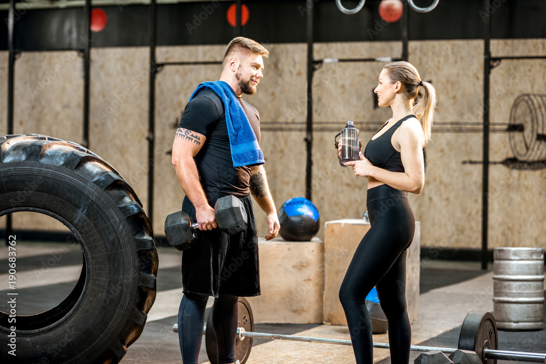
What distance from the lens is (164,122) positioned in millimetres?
7773

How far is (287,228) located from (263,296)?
49 cm

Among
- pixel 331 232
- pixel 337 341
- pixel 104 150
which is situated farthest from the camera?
pixel 104 150

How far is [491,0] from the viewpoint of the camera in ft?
22.6

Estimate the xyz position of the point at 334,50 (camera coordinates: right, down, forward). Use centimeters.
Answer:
(79, -169, 732)

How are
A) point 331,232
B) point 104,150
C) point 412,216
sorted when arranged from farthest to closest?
point 104,150 > point 331,232 > point 412,216

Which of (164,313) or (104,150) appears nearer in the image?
(164,313)

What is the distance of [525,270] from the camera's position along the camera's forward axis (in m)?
3.85

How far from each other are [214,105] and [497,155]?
5587mm

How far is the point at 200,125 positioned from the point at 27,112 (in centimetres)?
700

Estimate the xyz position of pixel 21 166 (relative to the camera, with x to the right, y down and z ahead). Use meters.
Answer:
(-0.94, -0.06, 2.13)

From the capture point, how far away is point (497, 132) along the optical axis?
697 centimetres

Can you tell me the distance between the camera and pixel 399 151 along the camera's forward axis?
2203mm

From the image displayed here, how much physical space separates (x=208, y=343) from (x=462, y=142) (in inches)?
203

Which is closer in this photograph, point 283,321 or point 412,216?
point 412,216

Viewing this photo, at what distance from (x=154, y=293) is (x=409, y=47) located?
19.1 ft

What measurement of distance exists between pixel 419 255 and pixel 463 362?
5.95 ft

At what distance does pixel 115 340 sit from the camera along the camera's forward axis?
2146mm

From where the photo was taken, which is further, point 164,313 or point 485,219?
point 485,219

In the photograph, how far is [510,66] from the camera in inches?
271

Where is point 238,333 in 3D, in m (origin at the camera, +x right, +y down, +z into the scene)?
(-0.17, 0.74, 2.79)

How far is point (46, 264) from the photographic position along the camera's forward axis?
6.37 meters

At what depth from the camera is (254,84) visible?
94.1 inches
